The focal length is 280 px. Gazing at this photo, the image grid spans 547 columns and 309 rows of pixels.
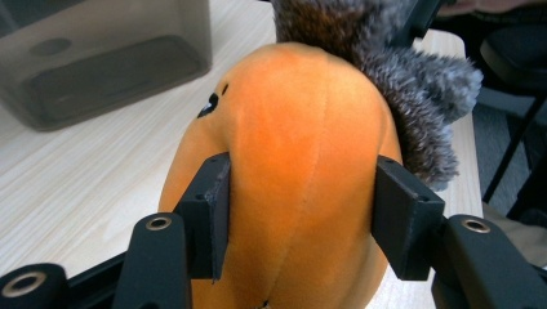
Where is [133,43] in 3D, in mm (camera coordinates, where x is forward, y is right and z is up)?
(254, -128, 102)

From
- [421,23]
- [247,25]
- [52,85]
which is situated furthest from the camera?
[247,25]

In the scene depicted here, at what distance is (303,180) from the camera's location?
8.0 centimetres

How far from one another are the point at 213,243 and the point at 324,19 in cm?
8.4

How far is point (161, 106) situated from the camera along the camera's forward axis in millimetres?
291

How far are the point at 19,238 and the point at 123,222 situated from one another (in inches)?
2.73

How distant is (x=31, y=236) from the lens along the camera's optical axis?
0.198 m

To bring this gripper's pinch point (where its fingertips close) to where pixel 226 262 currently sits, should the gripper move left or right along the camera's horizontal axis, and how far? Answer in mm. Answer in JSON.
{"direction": "left", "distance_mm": 24}

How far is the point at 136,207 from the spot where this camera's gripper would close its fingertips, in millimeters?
156

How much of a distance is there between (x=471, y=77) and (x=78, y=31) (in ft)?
0.887

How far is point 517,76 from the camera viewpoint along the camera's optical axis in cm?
26.0

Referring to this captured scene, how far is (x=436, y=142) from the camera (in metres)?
0.114

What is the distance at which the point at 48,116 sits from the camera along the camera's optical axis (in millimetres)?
253

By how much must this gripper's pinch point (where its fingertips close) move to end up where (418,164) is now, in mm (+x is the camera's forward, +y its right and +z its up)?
(2, 51, 3)

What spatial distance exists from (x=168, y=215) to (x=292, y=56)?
6.1cm

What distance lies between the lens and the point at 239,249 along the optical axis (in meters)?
0.086

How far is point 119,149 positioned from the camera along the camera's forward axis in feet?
0.823

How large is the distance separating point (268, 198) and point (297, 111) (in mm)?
27

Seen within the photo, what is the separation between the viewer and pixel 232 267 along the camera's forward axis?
0.285 ft

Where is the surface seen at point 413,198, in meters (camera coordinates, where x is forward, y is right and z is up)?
(0.068, 0.034, -0.011)

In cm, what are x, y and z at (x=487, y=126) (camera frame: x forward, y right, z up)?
(120.9, 92.9, 12.2)

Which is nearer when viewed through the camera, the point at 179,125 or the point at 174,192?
the point at 174,192

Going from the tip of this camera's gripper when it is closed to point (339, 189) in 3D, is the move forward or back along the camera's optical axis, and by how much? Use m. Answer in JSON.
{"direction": "back", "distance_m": 0.032}

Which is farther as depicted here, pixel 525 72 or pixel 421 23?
pixel 525 72

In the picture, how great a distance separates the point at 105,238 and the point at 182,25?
0.203 m

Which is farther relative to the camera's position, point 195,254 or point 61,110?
point 61,110

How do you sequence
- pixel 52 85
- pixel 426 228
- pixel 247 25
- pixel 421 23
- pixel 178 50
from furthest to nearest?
pixel 247 25
pixel 178 50
pixel 52 85
pixel 421 23
pixel 426 228
